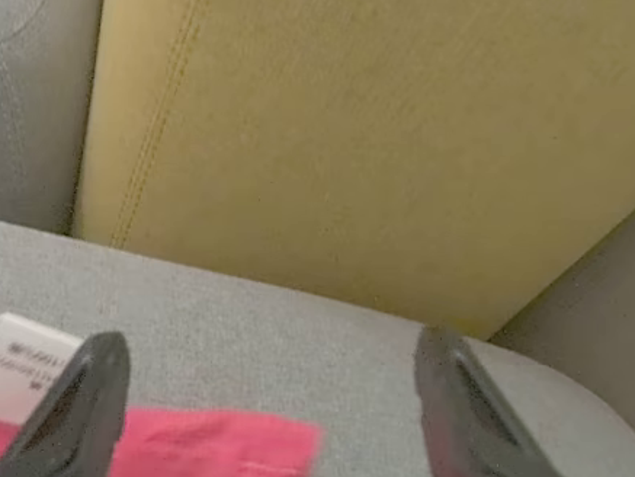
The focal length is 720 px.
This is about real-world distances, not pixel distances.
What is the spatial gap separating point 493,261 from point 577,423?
138 millimetres

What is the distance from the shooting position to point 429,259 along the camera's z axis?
43.0cm

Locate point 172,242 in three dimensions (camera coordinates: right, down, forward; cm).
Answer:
(-8.3, 0.2, 40.2)

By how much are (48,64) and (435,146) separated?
22.3 centimetres

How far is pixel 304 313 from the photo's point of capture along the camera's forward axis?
29.7cm

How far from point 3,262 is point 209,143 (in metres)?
0.137

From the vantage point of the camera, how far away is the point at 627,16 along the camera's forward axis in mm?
320

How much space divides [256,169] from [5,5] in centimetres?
17.1

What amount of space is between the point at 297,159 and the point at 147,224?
0.319 ft

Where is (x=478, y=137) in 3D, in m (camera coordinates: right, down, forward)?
(0.078, -0.048, 0.362)

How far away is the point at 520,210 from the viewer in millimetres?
409

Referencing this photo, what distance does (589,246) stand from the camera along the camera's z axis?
45.2cm

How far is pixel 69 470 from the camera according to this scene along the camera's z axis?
3.16 inches

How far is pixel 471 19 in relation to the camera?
312mm

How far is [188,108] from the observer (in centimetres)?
34.8

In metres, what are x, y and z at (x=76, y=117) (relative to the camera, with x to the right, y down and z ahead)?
(-0.147, -0.074, 0.433)

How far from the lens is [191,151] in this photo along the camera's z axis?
36.3 centimetres
